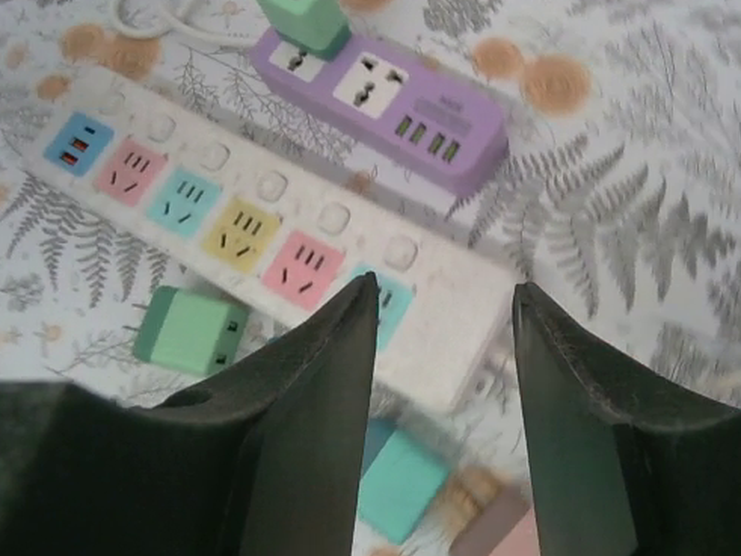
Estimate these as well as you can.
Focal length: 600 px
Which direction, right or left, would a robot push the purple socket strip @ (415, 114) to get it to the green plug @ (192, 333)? left
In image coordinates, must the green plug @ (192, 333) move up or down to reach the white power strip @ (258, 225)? up
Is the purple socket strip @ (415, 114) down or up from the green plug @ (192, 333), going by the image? up
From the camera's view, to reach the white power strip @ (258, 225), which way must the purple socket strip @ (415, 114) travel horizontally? left
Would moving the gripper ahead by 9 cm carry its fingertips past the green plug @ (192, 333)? yes
